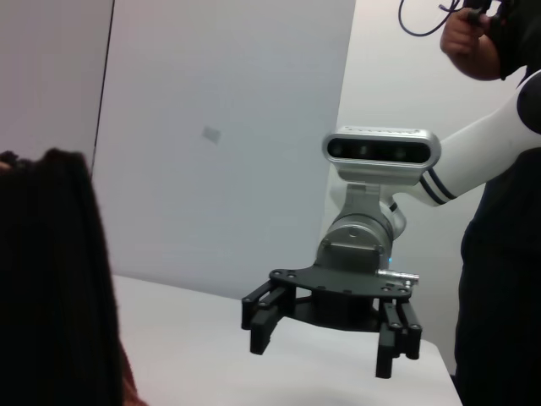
The camera is separated from the spot at (410, 61) by 1.645m.
The spot at (271, 156) is at a depth of 0.868m.
The Euclidean distance from the spot at (368, 89) to the spot at (271, 156) measures 0.904m.
